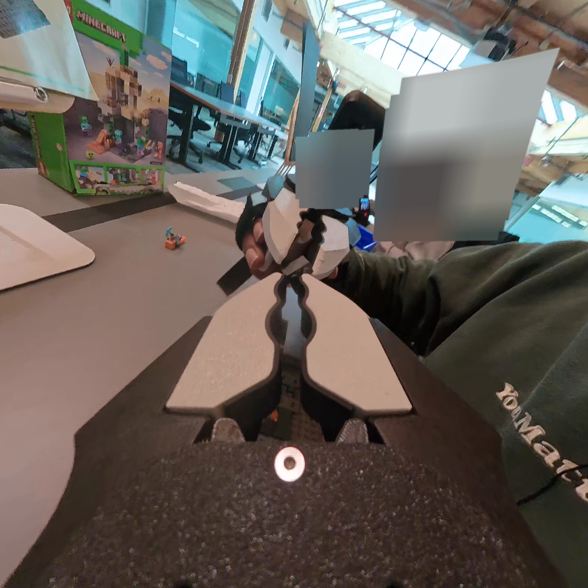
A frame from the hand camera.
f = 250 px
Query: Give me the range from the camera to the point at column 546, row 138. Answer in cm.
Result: 459.9
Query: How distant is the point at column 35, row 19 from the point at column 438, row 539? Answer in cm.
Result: 48.8
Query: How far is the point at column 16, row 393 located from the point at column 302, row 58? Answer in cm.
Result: 116.7
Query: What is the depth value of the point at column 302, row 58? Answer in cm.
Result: 87.6
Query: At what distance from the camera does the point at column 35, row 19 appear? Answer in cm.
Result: 25.7
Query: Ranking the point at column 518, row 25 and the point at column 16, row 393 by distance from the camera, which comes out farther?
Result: point at column 518, row 25
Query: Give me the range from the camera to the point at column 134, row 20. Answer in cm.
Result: 425.0
